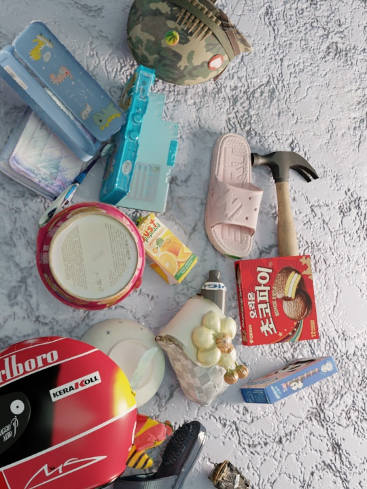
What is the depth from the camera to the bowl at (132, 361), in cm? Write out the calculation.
Opposite edges: (94, 324), (154, 395)
Real size across the view ~ 14.8 cm
Size in pixels = sqrt((154 - 94)**2 + (395 - 324)**2) = 93 px
Focal length ~ 620 px
Distance = focal length * real size / size in pixels = 620 * 14.8 / 93 = 98.7 cm
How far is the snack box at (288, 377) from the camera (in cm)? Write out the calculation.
Opposite edges: (244, 400), (333, 358)
Real size across the view ~ 17.5 cm
Size in pixels = sqrt((333 - 244)**2 + (400 - 358)**2) = 98 px
Distance = focal length * real size / size in pixels = 620 * 17.5 / 98 = 110.7 cm
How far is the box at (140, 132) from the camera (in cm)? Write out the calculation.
Opposite edges: (153, 69), (124, 207)
Real size across the view ~ 24.2 cm
Size in pixels = sqrt((153 - 124)**2 + (207 - 69)**2) = 141 px
Distance = focal length * real size / size in pixels = 620 * 24.2 / 141 = 106.4 cm
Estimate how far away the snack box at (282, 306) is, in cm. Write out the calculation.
Opposite edges: (272, 257), (281, 342)
Real size across the view ~ 15.5 cm
Size in pixels = sqrt((281 - 272)**2 + (342 - 257)**2) = 85 px
Distance = focal length * real size / size in pixels = 620 * 15.5 / 85 = 113.1 cm
